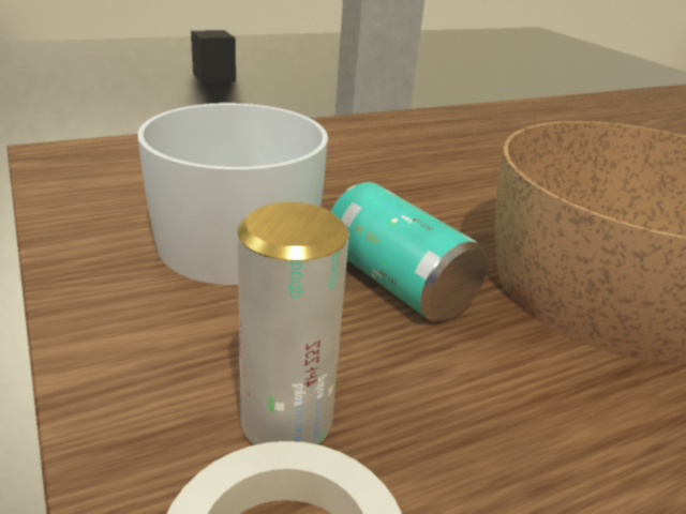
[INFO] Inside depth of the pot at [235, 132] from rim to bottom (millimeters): 95
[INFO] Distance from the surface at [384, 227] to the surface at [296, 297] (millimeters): 187
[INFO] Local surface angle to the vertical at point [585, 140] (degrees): 3
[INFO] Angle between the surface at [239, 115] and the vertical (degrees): 0
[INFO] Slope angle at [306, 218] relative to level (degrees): 0
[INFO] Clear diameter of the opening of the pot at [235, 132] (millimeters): 139
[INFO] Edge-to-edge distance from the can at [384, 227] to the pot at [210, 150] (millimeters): 9
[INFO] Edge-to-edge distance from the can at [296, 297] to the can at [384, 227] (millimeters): 100
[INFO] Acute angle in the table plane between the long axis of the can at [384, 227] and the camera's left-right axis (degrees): 53
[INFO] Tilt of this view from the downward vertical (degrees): 59
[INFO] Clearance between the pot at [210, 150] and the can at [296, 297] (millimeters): 116
